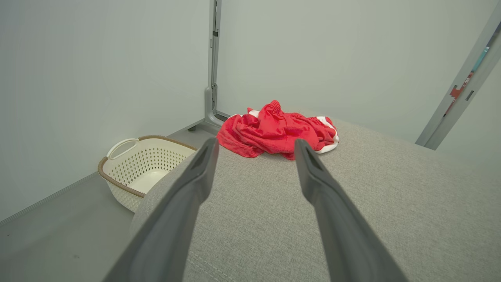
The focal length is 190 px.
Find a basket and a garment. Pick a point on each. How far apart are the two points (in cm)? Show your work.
Basket: pixel (145, 168), depth ≈ 71.4 cm
Garment: pixel (275, 131), depth ≈ 33.9 cm
Difference in the image plane ≈ 46.1 cm
Depth difference = 71.4 − 33.9 = 37.5 cm
Total distance = √(difference in the image plane² + depth difference²) = √(46.1² + 37.5²) = 59.4 cm
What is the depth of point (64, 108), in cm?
46.7
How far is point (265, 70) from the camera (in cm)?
90.6
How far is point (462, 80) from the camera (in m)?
0.596
